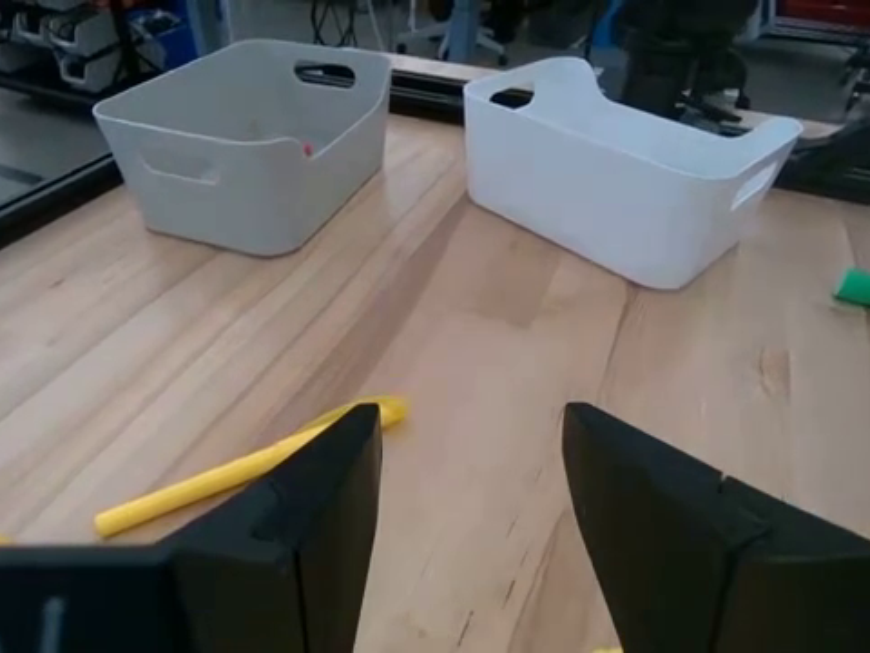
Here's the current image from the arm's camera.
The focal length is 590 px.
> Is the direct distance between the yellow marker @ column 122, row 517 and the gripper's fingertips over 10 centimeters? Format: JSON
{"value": true}
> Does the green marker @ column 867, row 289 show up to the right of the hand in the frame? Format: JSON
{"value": true}
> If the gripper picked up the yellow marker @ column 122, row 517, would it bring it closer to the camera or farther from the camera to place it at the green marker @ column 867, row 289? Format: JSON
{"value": "farther"}
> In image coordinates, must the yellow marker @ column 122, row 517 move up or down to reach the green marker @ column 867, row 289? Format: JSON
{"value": "up"}
